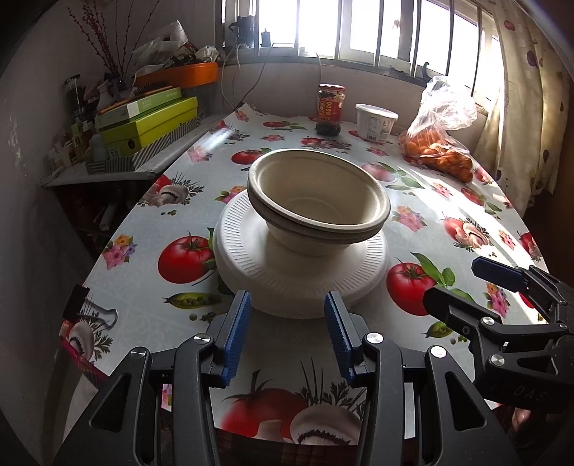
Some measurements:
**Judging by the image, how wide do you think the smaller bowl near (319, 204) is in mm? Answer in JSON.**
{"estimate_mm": 113}

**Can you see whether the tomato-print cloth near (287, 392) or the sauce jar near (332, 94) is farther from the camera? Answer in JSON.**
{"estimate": "sauce jar"}

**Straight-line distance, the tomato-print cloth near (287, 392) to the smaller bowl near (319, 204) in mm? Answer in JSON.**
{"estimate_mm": 190}

